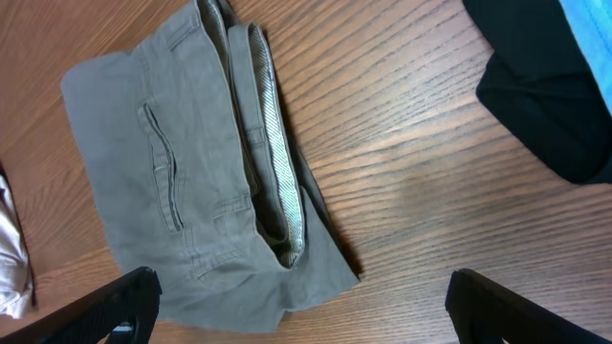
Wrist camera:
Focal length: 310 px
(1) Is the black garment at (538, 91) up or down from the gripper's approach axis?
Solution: up
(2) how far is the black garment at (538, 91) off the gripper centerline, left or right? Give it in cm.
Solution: 13.4 centimetres right
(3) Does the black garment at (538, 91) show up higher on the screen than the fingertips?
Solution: yes
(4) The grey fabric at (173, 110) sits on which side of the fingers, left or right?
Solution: left
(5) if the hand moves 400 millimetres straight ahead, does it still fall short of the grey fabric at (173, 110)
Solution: no
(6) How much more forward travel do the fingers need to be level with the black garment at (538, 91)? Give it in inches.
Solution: 4.3 inches
